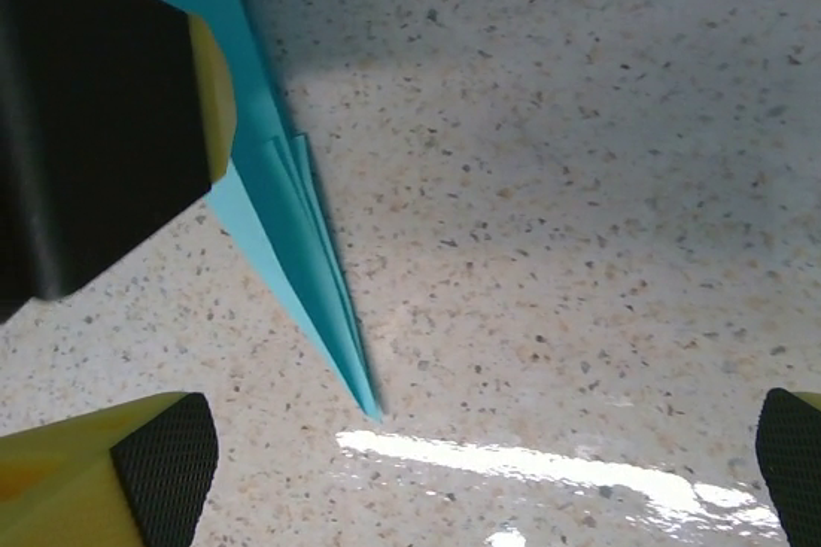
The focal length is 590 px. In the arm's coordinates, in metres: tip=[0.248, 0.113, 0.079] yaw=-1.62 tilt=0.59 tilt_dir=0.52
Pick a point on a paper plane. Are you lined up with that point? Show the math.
Paper plane: pixel (285, 216)
Where the gripper would land: (576, 337)
Error right in the image ≈ -0.094 m
Error up in the image ≈ 0.034 m
Image right, in the arm's axes = (cos(yaw), sin(yaw)) = (cos(-1.62), sin(-1.62)) = (-0.049, -0.999)
Image up, in the arm's axes = (-sin(yaw), cos(yaw)) = (0.999, -0.049)
Move = error right × image right + error up × image up = -0.094 × (-0.049, -0.999) + 0.034 × (0.999, -0.049) = (0.039, 0.092) m
New position = tip + move = (0.248, 0.113) + (0.039, 0.092) = (0.287, 0.205) m
Distance to move = √(0.039² + 0.092²) = 0.100 m
Lined up (within 0.02 m)? 0.100 ≥ 0.02, so no
